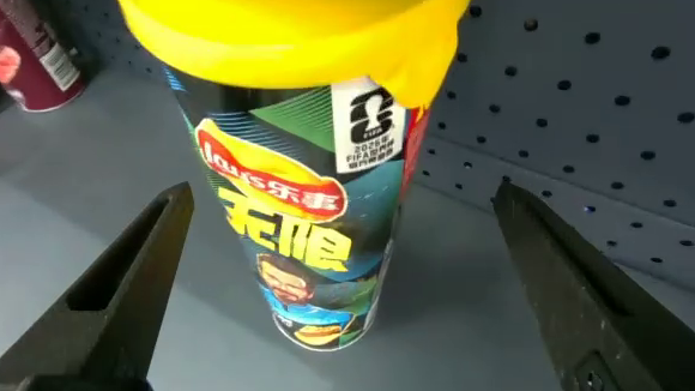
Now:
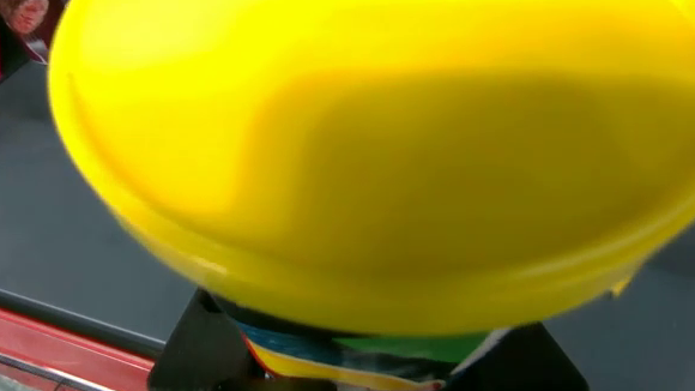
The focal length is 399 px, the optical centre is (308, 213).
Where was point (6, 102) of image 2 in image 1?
out of view
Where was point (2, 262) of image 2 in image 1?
out of view
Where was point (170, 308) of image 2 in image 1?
out of view
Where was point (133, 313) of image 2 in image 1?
out of view
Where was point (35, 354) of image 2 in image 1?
out of view
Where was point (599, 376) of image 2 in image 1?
out of view
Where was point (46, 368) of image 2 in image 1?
out of view
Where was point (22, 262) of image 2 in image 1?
out of view
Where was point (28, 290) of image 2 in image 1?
out of view
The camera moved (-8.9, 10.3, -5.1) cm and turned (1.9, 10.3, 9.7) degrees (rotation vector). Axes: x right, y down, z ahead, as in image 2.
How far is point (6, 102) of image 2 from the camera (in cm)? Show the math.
Match in image 1: out of view, so can't triangulate
Estimated depth ≈ 33.9 cm
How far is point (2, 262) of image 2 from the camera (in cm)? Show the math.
Match in image 1: out of view, so can't triangulate
Estimated depth ≈ 25.0 cm
